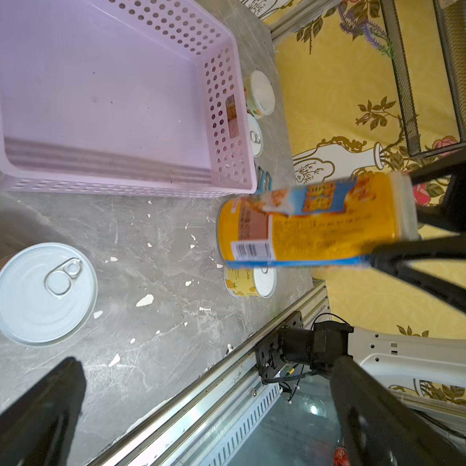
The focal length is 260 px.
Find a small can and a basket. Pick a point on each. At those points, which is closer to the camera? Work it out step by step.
Small can: at (38, 289), depth: about 20.4 cm
Basket: at (112, 83), depth: about 34.5 cm
Depths: 20.4 < 34.5
Closer: small can
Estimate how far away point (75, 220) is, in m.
0.288
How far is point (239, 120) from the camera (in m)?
0.426
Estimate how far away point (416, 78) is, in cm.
61.3
